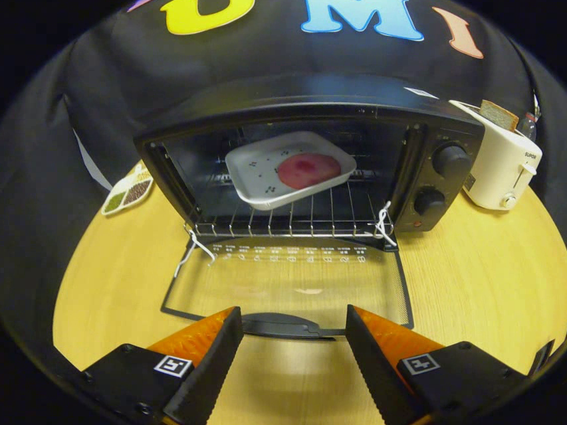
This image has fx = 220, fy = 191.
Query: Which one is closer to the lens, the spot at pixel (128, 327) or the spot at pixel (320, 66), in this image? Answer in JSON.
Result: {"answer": "spot at pixel (128, 327)"}
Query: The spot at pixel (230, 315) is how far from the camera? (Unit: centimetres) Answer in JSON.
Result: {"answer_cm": 12.6}
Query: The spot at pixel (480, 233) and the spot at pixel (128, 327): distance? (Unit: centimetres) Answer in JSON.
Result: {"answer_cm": 55.5}
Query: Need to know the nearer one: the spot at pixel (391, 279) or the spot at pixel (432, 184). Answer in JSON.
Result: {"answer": "spot at pixel (432, 184)"}
